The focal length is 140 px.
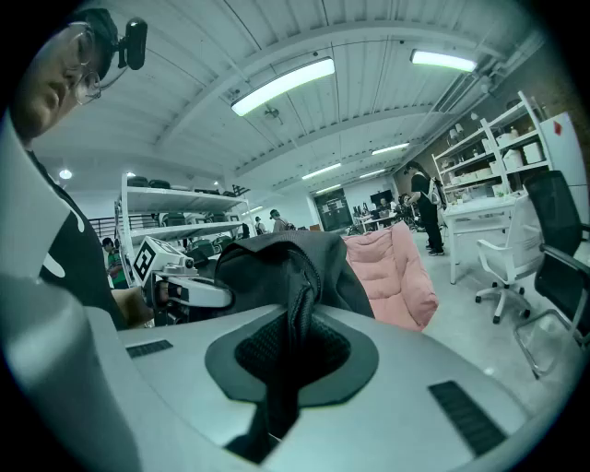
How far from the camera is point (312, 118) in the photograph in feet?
7.145

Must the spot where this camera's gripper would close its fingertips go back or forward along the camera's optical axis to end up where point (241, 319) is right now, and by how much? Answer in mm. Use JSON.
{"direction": "back", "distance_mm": 31}

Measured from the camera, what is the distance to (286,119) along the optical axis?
206.0 cm

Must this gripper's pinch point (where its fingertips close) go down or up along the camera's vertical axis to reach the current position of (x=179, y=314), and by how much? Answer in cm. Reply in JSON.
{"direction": "down", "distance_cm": 7.7}

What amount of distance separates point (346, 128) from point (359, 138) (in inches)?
41.61

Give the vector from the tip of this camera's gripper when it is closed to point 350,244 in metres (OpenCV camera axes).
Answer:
(0.476, 0.028, 1.046)

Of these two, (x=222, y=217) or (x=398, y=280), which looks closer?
(x=398, y=280)

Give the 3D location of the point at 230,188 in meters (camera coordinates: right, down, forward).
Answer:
(-1.553, -1.099, 3.000)

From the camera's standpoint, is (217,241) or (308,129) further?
(308,129)

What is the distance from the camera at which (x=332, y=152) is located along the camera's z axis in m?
3.702

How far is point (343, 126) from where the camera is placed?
2417mm

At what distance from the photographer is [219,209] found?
257.2 cm

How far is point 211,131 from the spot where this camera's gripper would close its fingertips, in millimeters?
2763

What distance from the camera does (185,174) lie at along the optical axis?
2288 millimetres

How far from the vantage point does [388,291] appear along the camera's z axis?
34.05 inches

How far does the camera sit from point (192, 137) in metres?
1.686

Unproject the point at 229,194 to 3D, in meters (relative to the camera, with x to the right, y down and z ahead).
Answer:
(-1.299, -0.782, 2.491)

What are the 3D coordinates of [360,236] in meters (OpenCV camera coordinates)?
(0.562, 0.010, 1.150)

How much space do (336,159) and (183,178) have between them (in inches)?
169.51

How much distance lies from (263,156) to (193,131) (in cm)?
166.9

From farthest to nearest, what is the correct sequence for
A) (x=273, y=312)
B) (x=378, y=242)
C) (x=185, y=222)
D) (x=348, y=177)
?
1. (x=348, y=177)
2. (x=185, y=222)
3. (x=378, y=242)
4. (x=273, y=312)

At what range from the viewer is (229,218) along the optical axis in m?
2.358

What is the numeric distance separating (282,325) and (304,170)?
16.288ft

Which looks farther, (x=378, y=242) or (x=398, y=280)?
(x=378, y=242)

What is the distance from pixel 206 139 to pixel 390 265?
121.74 inches

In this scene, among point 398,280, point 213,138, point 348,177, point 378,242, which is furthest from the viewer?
point 348,177

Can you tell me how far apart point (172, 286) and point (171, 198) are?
198.8cm
